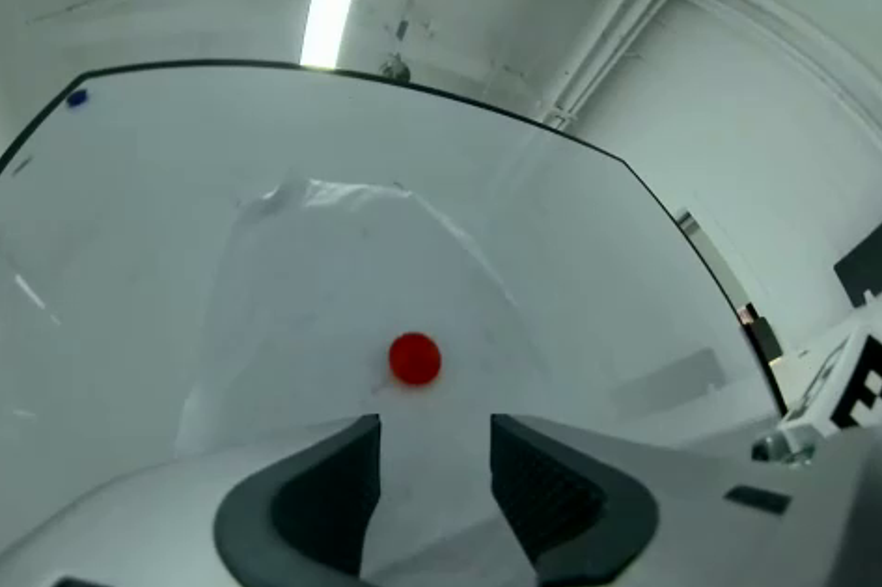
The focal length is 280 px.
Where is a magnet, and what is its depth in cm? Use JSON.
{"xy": [414, 360], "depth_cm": 14.8}
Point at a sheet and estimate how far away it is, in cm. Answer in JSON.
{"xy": [329, 308], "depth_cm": 15.1}
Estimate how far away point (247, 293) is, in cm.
13.6
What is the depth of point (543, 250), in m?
0.262
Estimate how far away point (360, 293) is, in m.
0.164
